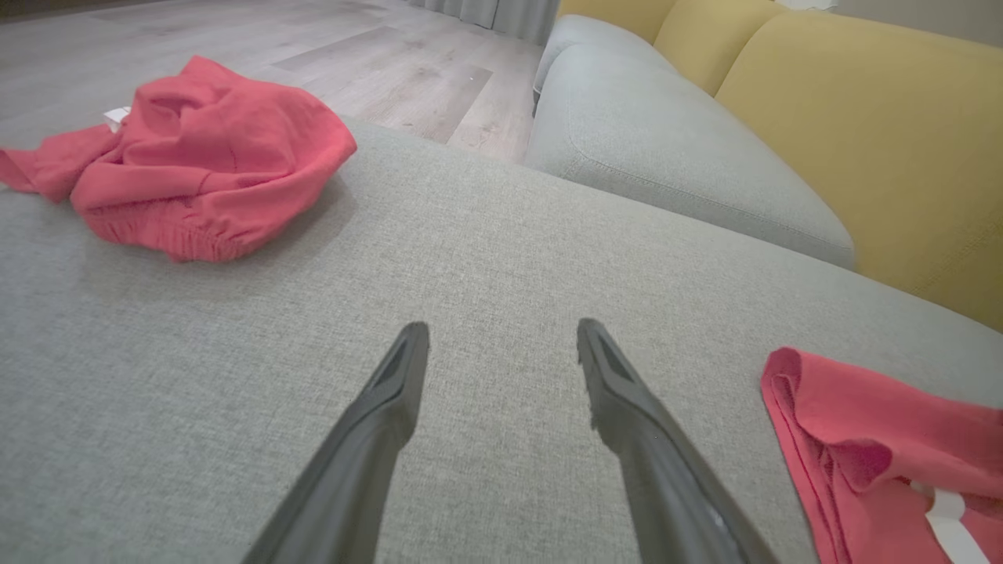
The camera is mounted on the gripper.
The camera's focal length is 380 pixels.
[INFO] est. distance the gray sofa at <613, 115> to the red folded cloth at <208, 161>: 0.68 m
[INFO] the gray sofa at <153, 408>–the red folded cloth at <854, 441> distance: 0.32 m
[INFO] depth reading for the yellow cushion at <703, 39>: 1.60 m
